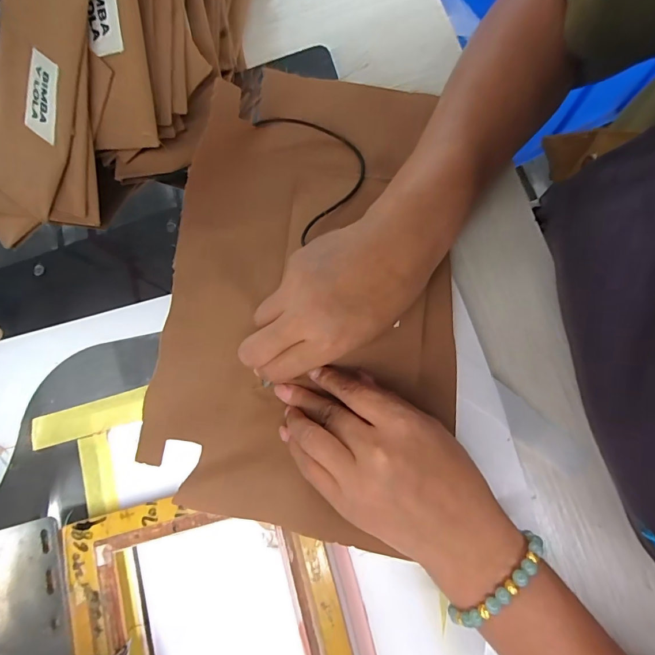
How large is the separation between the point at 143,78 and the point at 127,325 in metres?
0.18

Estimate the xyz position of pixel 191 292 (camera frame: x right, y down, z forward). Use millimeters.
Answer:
(-106, -27, 299)

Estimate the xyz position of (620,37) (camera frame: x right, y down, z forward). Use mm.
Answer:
(175, -173, 237)

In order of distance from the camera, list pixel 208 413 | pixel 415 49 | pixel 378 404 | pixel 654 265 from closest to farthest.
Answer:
pixel 654 265 → pixel 378 404 → pixel 208 413 → pixel 415 49

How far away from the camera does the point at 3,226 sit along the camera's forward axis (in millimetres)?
326

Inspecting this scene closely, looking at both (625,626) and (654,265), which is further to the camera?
(625,626)

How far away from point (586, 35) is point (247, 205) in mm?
247

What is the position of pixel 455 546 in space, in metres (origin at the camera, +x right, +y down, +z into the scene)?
(0.068, 0.117, 0.207)

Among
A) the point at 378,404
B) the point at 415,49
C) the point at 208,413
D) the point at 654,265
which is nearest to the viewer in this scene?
the point at 654,265

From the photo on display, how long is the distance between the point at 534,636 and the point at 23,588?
0.30 m

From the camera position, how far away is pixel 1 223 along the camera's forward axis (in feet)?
1.07

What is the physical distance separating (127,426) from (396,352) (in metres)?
0.21

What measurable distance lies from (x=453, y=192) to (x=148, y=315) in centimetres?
24.1

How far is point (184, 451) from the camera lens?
11.12 inches

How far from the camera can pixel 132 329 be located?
1.003 feet

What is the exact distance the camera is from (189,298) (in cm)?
29.9

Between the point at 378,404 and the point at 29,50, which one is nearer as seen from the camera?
the point at 378,404

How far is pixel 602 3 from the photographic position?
0.735 ft

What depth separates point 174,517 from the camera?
25.3 centimetres

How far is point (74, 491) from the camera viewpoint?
0.950ft

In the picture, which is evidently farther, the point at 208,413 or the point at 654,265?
the point at 208,413

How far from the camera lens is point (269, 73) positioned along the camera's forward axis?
0.33 meters

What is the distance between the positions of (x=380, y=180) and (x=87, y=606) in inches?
14.17
